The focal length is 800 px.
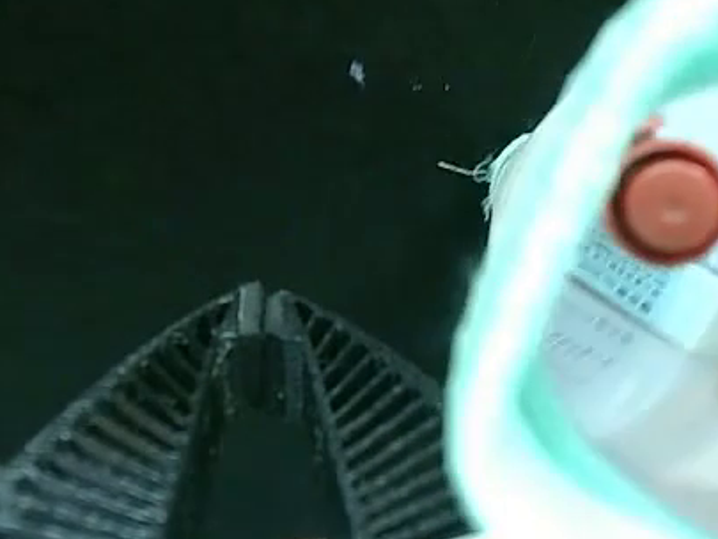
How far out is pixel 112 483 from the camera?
0.092 metres

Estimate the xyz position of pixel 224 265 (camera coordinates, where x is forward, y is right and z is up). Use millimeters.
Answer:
(265, -44, 1)

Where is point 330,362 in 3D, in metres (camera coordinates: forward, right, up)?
(0.114, -0.004, -0.013)

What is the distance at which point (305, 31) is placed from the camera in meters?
0.256

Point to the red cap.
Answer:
(671, 197)

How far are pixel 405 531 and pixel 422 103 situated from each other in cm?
18.1

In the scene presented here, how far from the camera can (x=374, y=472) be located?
92mm

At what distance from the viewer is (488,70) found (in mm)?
242

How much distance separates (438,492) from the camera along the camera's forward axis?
90 millimetres

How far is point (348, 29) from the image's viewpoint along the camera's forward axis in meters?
0.252

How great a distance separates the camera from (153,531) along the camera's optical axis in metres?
0.086

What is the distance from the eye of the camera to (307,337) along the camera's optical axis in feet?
0.397
